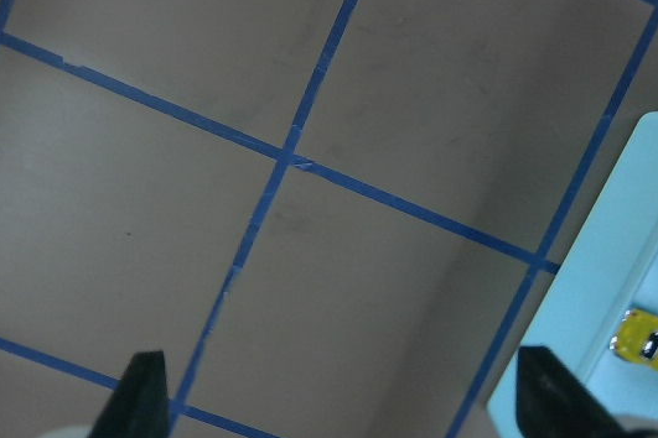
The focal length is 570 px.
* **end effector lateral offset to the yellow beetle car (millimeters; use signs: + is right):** +285
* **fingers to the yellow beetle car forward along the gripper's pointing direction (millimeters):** 305
